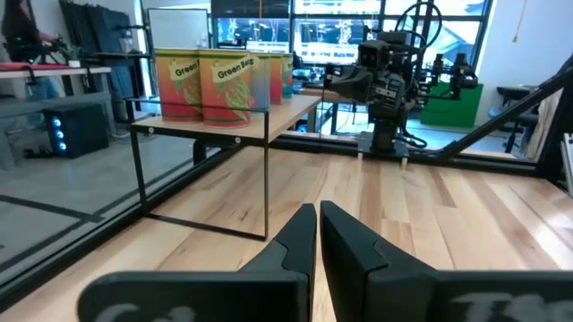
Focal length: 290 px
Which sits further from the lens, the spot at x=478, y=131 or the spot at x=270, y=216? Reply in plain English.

That's the spot at x=478, y=131.

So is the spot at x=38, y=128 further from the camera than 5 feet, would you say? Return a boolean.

true

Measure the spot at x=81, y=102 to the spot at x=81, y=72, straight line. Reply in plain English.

1.0 feet

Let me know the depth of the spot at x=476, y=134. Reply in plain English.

I'd estimate 2.2 feet.

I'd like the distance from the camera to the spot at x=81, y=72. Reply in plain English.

It's roughly 9.7 feet from the lens.

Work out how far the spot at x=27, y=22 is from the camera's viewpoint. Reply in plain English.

Looks like 10.2 feet.

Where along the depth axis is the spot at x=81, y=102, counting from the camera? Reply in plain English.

About 9.8 feet.

